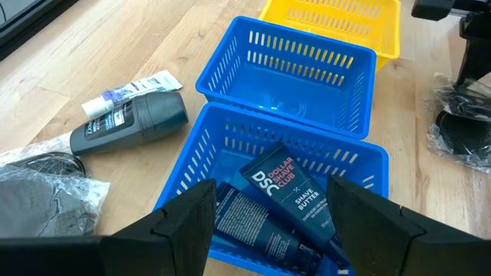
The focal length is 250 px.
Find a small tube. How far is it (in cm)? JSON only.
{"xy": [161, 83], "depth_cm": 28.2}
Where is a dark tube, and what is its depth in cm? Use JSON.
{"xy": [275, 173], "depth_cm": 19.8}
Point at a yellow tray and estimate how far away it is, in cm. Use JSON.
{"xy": [358, 22], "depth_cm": 33.5}
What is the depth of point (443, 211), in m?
0.229
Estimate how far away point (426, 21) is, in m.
0.380
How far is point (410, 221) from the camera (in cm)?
6.5
